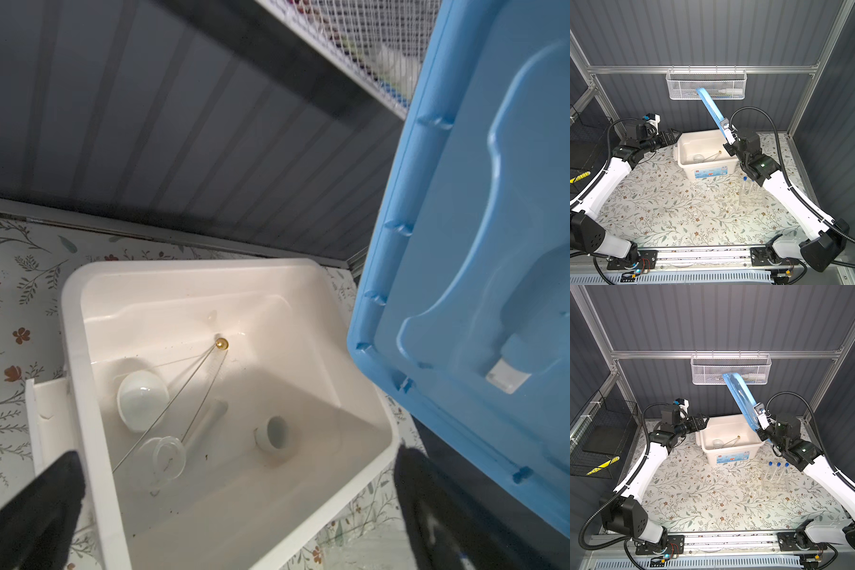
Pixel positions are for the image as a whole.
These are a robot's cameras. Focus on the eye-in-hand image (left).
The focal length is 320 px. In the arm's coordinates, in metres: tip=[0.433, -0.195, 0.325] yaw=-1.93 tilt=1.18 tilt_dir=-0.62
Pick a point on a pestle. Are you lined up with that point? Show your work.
Pestle: pixel (208, 424)
Where the gripper would land, going straight down: (109, 506)
Gap right in the picture ≈ 0.151 m
Gap up in the picture ≈ 0.102 m
Picture right, in the arm's axes = (cos(yaw), sin(yaw)) = (cos(-1.93), sin(-1.93)) = (-0.352, -0.936)
Picture up, in the arm's axes = (-sin(yaw), cos(yaw)) = (0.936, -0.352)
Move = gap right × picture right + gap up × picture up = 0.151 × (-0.352, -0.936) + 0.102 × (0.936, -0.352) = (0.042, -0.177) m
Target = tip + move = (0.433, -0.195) + (0.042, -0.177) = (0.475, -0.372) m
Length of the move = √(0.042² + (-0.177)²) = 0.182 m
Lined up (within 0.02 m)? 0.182 ≥ 0.02, so no
